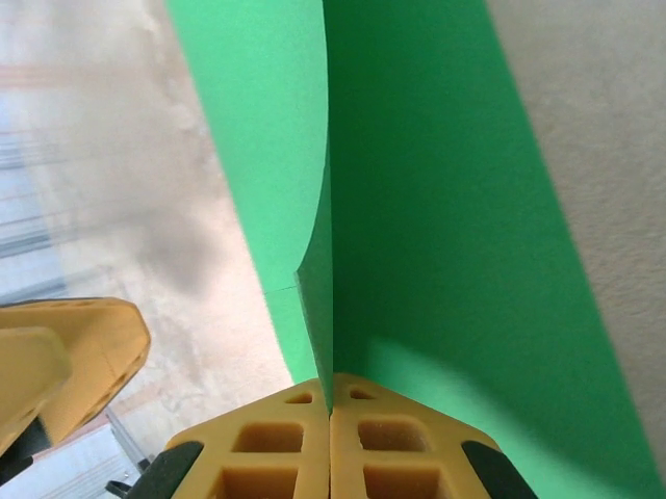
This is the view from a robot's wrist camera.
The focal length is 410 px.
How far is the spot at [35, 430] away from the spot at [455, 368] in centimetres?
Around 16 cm.
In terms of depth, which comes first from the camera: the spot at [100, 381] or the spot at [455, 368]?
The spot at [455, 368].
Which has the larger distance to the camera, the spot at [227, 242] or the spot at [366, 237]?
The spot at [227, 242].
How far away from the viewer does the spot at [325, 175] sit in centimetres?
Around 10 cm.
